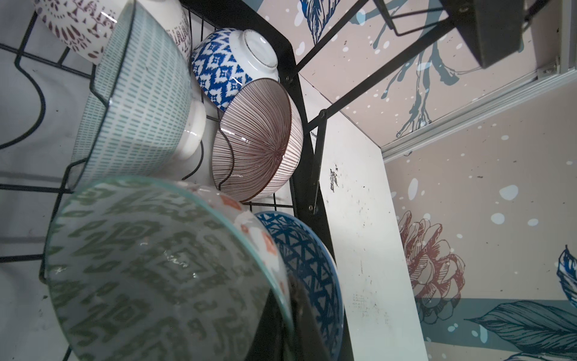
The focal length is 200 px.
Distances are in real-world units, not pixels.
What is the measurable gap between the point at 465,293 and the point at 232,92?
0.63 meters

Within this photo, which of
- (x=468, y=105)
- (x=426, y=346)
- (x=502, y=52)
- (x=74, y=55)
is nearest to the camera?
(x=502, y=52)

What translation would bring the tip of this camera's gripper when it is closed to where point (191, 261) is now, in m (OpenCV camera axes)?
(-0.061, 0.000, 0.036)

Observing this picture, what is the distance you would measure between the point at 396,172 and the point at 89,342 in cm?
75.5

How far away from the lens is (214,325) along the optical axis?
12.6 centimetres

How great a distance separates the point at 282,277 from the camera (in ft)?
0.25

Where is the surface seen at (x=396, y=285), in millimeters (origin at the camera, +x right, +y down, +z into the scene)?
(235, 217, 437)

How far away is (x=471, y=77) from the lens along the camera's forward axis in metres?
0.50

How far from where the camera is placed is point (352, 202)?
42.9 cm

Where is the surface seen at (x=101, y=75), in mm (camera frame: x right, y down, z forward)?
(-145, -75, 158)

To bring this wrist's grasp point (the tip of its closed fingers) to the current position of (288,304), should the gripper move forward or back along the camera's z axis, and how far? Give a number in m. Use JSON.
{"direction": "back", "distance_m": 0.025}

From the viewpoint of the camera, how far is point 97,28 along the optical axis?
0.485ft

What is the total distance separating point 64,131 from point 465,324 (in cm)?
72.4

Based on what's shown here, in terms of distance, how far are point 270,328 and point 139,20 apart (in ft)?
0.46

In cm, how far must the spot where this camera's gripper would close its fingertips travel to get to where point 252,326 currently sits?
4.4

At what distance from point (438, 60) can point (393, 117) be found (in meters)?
0.17

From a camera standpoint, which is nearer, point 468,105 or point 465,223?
point 465,223

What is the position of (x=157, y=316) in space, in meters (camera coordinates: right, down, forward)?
(-0.079, 0.080, 0.124)

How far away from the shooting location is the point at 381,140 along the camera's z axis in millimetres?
699

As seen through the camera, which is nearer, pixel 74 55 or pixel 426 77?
pixel 74 55

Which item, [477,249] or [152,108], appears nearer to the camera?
[152,108]

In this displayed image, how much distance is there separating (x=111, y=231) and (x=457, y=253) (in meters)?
0.66

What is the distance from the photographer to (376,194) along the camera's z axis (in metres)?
0.52

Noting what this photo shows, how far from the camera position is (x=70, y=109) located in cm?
16.4

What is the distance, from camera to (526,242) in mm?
419

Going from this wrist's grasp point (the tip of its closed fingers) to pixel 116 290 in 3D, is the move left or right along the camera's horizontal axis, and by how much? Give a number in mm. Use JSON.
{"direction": "left", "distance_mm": 96}

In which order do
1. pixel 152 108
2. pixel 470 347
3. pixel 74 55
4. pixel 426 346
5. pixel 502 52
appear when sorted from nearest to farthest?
1. pixel 152 108
2. pixel 502 52
3. pixel 74 55
4. pixel 470 347
5. pixel 426 346
